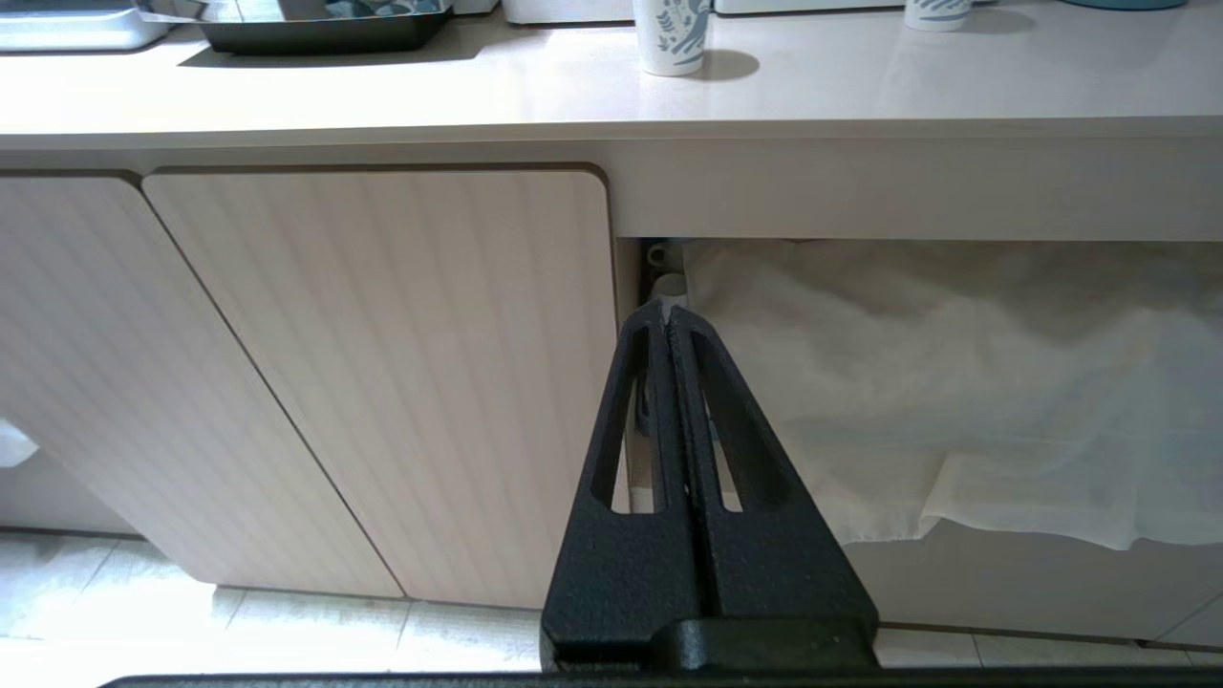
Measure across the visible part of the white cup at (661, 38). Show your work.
Physical size: about 5.4 cm
Edge pixels: (637, 38), (704, 38)
Size in pixels = 704 - 637 = 67 px
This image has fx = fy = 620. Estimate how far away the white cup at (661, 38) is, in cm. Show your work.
Distance from the camera = focal length * physical size / size in pixels = 620 * 5.4 / 67 = 50.0 cm
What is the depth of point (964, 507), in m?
0.76
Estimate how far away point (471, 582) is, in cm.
101.9
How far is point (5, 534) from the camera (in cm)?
128.9
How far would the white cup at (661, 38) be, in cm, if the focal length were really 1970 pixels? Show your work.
Distance from the camera = focal length * physical size / size in pixels = 1970 * 5.4 / 67 = 158.8 cm
